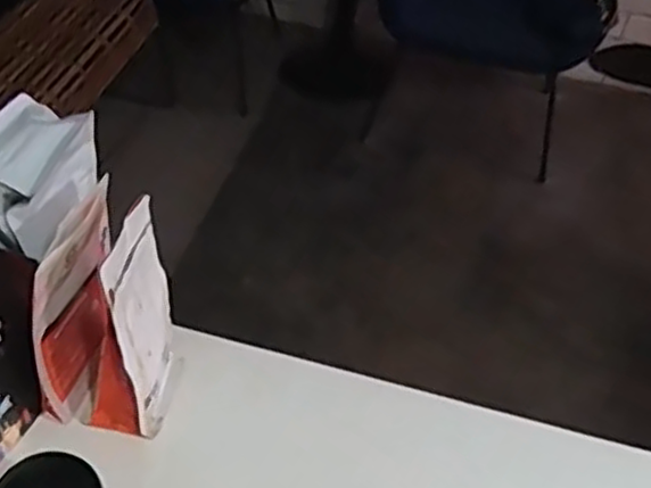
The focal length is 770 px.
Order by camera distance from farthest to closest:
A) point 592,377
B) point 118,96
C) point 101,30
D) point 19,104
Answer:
point 118,96 → point 101,30 → point 592,377 → point 19,104

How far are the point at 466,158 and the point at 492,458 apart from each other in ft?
5.58

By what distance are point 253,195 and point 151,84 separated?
0.46 m

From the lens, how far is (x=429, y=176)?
2320 mm

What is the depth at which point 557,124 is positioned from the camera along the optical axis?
7.563 feet

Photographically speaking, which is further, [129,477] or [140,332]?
[129,477]

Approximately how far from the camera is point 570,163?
7.569 feet

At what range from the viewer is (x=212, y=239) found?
1989 millimetres

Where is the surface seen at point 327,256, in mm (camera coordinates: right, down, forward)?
(3, 34, 2044)

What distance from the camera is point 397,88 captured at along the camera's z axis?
2361mm

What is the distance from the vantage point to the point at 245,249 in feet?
6.56

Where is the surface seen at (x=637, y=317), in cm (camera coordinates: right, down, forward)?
(83.4, 20.2, 213.9)

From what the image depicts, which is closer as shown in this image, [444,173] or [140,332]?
[140,332]

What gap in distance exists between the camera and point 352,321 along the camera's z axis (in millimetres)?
1868

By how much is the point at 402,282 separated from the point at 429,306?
0.10 m

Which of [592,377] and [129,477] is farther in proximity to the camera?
[592,377]

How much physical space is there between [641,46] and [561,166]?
1.786 ft

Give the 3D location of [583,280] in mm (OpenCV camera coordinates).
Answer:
(708, 104, 2196)

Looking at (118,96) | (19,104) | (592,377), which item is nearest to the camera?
(19,104)

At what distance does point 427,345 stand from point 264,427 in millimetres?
1158

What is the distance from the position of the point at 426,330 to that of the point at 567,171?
2.442ft

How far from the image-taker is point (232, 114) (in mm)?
2431

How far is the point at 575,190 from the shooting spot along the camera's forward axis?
7.507 ft
